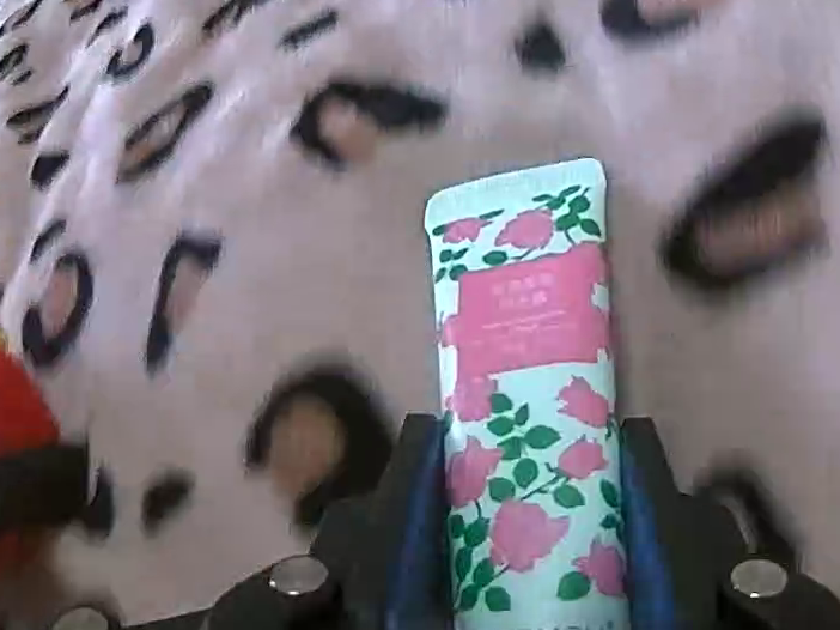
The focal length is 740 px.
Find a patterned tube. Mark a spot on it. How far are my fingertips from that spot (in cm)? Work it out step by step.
Where the fingertips would meet: at (531, 443), depth ≈ 12.9 cm
Patterned tube: at (523, 308), depth ≈ 12.5 cm
Ahead = object depth - fingertip depth = 12.5 - 12.9 = -0.4 cm
Right of the fingertips ≈ -0.1 cm
Down from the fingertips ≈ -2.5 cm
Total distance = √(ahead² + right² + down²) = √((-0.4)² + (-0.1)² + (-2.5)²) = 2.5 cm
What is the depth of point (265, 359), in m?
0.14
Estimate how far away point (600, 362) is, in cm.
11.7
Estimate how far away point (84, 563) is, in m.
0.14
